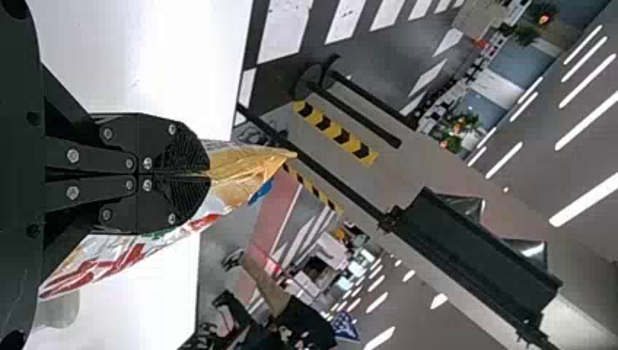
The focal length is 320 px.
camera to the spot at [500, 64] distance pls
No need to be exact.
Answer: about 1231 cm
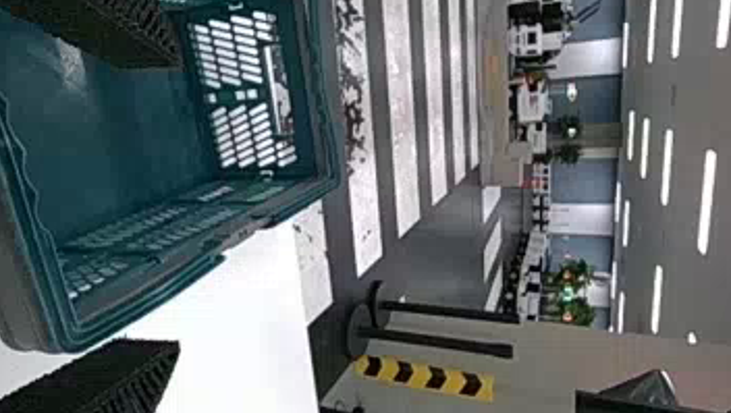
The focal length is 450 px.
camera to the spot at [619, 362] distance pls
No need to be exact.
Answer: about 253 cm
